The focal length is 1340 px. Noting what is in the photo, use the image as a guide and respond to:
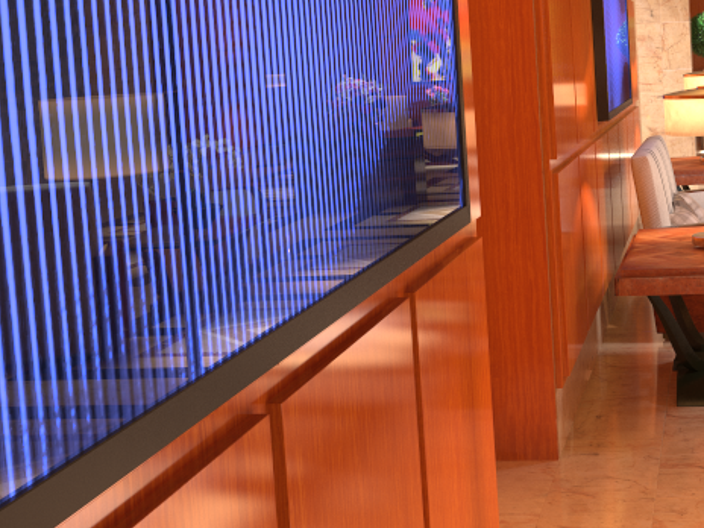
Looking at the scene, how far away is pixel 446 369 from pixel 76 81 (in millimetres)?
1765

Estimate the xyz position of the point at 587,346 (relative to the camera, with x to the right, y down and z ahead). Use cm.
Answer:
(107, 38, 609)

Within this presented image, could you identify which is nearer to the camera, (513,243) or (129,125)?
(129,125)

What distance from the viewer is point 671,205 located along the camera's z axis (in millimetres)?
7179

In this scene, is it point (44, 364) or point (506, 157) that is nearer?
point (44, 364)

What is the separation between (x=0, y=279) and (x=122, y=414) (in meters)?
0.23

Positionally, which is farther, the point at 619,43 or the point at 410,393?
the point at 619,43

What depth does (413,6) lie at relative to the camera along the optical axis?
2.36 metres

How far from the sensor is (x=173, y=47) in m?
1.33

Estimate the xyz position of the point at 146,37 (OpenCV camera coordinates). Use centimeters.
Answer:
(-19, -21, 127)

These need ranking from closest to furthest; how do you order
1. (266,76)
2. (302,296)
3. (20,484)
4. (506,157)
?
(20,484) < (266,76) < (302,296) < (506,157)

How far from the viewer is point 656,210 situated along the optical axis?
6.69 metres

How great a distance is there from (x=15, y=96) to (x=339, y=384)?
3.52 feet

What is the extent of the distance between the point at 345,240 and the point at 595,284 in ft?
14.2

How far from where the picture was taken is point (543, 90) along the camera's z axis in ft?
15.6

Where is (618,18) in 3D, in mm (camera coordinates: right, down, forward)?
(1519, -1397, 7511)

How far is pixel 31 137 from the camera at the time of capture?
1057mm

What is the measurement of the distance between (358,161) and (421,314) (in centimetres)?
67

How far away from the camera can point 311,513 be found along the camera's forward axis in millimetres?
1894

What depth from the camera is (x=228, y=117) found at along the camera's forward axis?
147 cm

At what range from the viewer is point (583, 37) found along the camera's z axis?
5.97 meters

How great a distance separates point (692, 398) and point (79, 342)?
4.67 metres

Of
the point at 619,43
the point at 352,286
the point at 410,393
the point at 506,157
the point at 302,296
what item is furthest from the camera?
the point at 619,43
